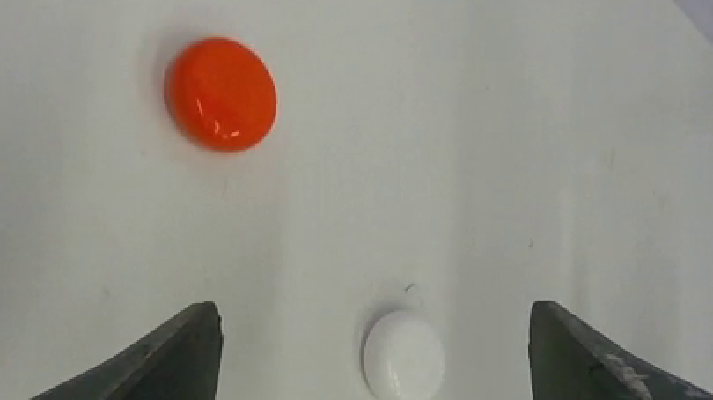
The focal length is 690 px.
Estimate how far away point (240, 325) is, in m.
0.295
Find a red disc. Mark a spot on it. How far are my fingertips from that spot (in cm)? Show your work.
Where the fingertips would meet: pixel (373, 318), depth ≈ 14.9 cm
Red disc: pixel (219, 85), depth ≈ 28.2 cm
Ahead = object depth - fingertip depth = 28.2 - 14.9 = 13.3 cm
Right of the fingertips ≈ -6.5 cm
Down from the fingertips ≈ -7.8 cm
Distance = √(ahead² + right² + down²) = √(13.3² + (-6.5)² + (-7.8)²) = 16.7 cm
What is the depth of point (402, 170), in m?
0.382
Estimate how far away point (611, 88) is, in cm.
58.5
